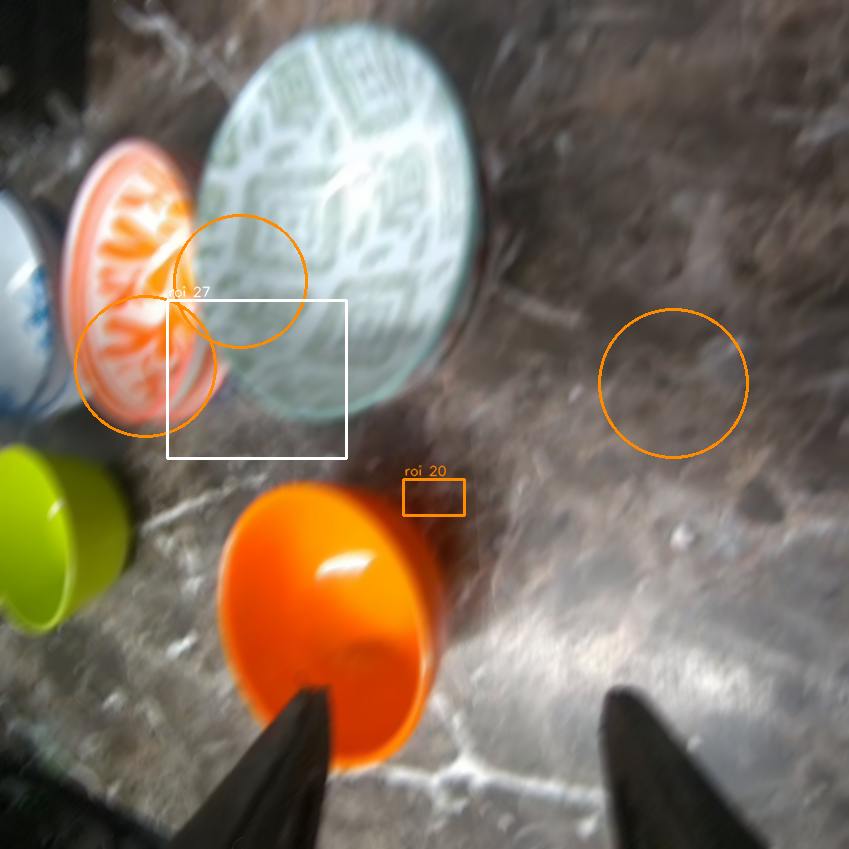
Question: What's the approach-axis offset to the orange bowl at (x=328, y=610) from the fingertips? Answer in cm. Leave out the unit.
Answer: 11.9

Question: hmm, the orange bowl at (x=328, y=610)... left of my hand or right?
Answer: left

